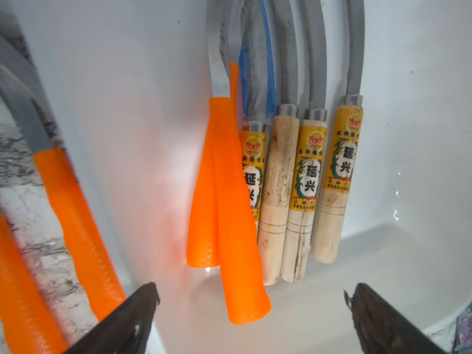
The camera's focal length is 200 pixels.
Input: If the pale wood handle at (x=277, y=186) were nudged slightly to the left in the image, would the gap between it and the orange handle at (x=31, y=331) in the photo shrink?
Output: Yes
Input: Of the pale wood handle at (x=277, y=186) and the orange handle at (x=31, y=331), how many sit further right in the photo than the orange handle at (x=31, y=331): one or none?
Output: One
